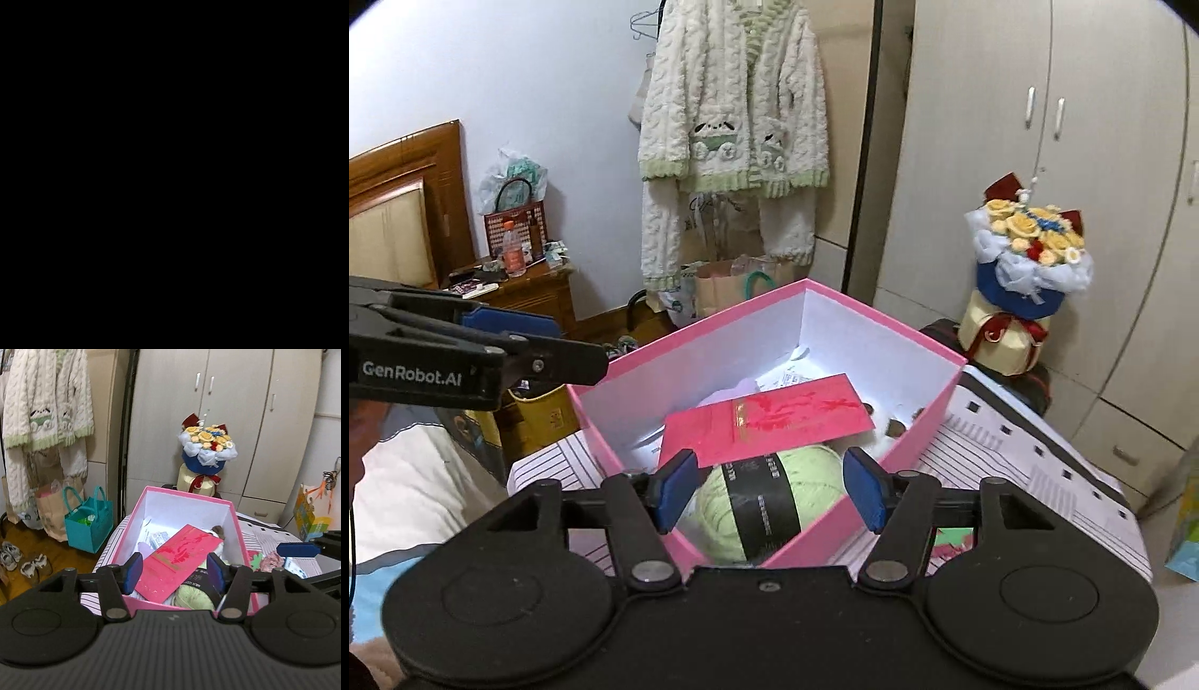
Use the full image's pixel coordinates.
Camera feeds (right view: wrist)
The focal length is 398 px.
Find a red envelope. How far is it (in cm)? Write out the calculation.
Location: (769, 420)
Endpoints: (661, 447), (861, 401)
Span in the image = sqrt((861 - 661)^2 + (447 - 401)^2) = 205 px
Actual span ≈ 17.7 cm
Depth = focal length * actual span / span in the image = 398 * 17.7 / 205 = 34.4 cm
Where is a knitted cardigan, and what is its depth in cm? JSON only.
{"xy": [730, 138], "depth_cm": 89.4}
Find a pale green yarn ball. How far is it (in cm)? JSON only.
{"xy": [769, 504], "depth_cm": 25.7}
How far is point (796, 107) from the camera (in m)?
0.95
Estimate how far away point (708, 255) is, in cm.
158.5
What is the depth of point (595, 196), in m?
1.34
